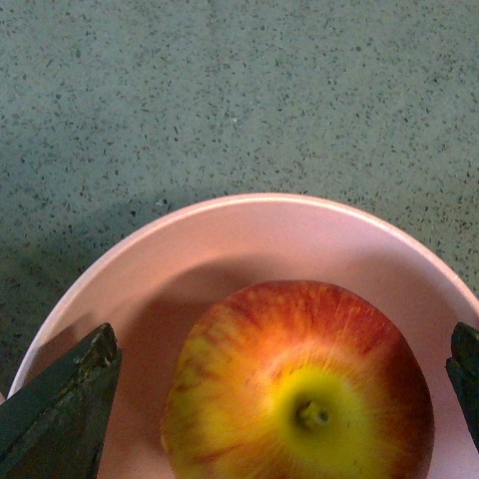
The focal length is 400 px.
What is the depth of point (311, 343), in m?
0.092
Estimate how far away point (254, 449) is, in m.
0.084
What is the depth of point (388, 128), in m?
0.199
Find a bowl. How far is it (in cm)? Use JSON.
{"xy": [212, 248], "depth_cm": 12.5}
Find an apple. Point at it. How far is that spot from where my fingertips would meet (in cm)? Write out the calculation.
Where the fingertips would meet: pixel (276, 329), depth ~ 10.2 cm
Apple: pixel (299, 384), depth ~ 8.9 cm
Forward = object depth - fingertip depth = 8.9 - 10.2 = -1.3 cm
Right of the fingertips ~ 0.4 cm
Down from the fingertips ~ 1.0 cm
Straight-line distance = sqrt(forward**2 + right**2 + down**2) = sqrt((-1.3)**2 + 0.4**2 + 1.0**2) = 1.7 cm
